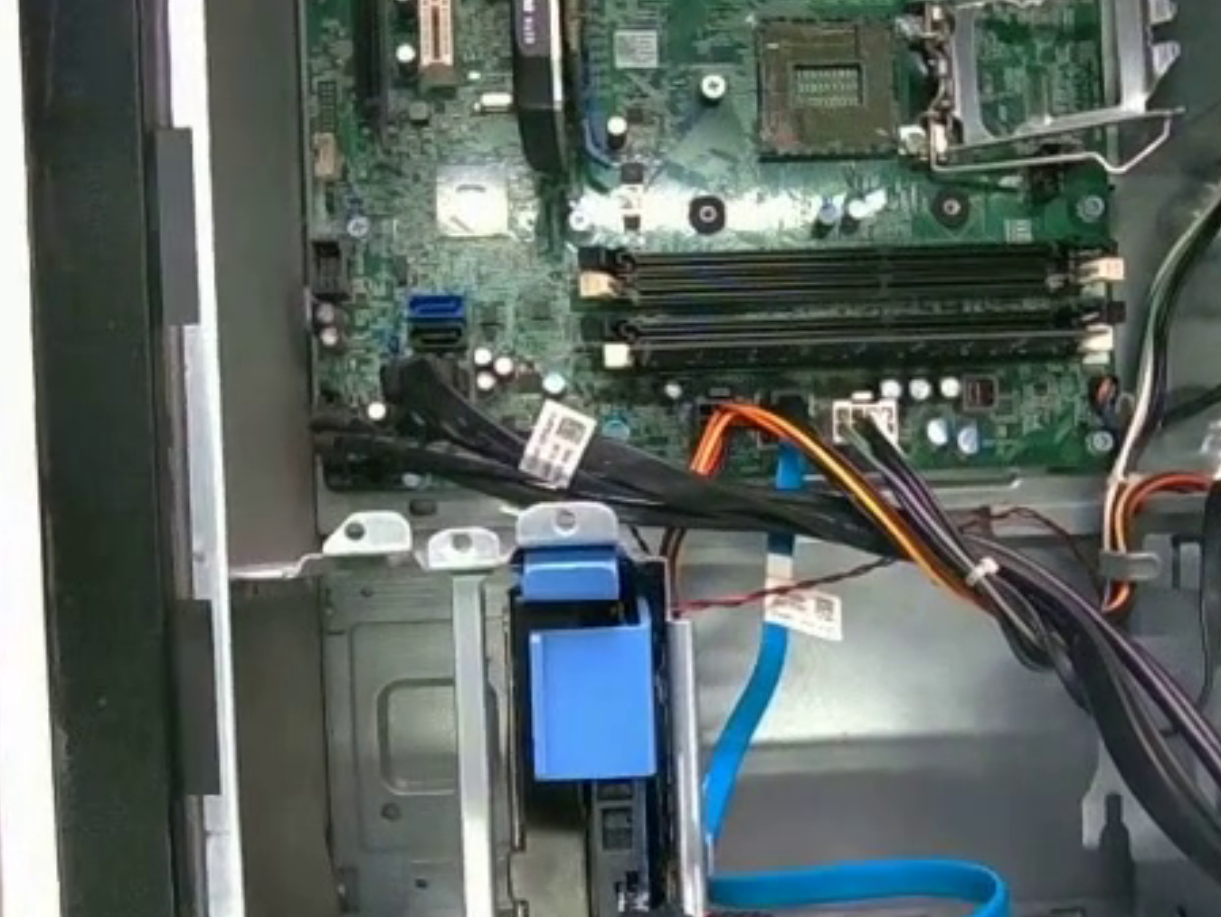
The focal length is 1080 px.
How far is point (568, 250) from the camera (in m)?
0.33
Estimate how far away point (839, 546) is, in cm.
29.6
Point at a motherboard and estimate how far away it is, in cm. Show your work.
Pixel: (630, 180)
Opposite edges: (307, 177), (1108, 177)
Apparent span = 1108 − 307 = 801 px
Real span ≈ 24.7 cm
Depth = focal length × real span ÷ apparent span = 1080 × 24.7 ÷ 801 = 33.3 cm
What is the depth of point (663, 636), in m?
0.20
